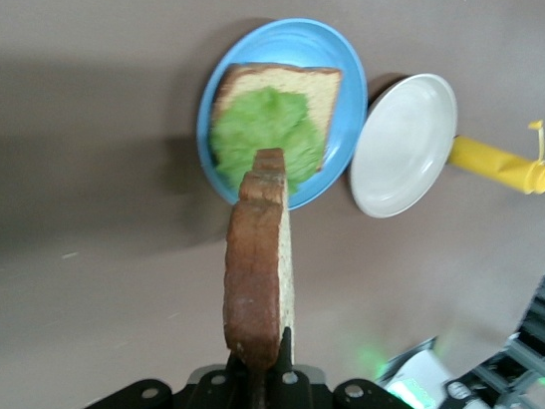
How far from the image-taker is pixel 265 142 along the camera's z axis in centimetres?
36.8

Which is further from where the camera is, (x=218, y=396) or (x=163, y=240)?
(x=163, y=240)

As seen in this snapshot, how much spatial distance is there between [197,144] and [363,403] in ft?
1.02

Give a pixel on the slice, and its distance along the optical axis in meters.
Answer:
(259, 269), 0.124 meters

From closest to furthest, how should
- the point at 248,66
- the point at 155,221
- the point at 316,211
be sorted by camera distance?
the point at 248,66 → the point at 155,221 → the point at 316,211

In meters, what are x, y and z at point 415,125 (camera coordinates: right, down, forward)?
(0.202, -0.112, 0.535)

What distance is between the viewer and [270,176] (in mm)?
160

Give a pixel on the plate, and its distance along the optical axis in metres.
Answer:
[351,79], 0.417 metres

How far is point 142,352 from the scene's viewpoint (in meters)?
0.45

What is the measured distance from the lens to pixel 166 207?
0.39 m

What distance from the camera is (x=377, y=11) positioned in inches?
16.69

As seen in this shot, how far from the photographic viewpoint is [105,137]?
0.33 m

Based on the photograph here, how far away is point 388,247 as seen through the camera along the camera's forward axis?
0.64 m

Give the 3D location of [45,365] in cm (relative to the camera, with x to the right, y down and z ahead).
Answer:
(-22.3, 15.9, 38.6)

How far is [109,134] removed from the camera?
1.078 feet

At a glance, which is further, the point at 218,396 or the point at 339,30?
the point at 339,30

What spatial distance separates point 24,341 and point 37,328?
15 millimetres

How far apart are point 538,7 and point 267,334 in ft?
2.36

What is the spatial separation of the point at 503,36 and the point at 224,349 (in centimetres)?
61.7
